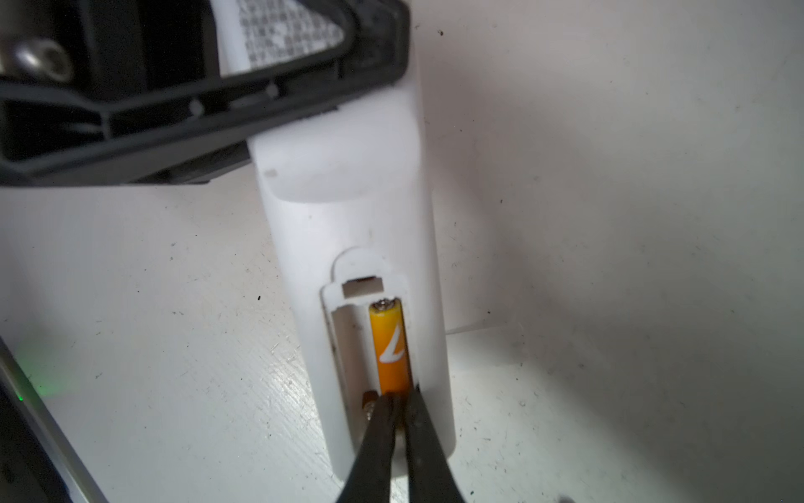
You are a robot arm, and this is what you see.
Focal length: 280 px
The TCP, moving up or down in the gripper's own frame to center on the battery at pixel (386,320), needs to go 3 cm up.
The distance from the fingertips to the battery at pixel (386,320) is 3 cm.
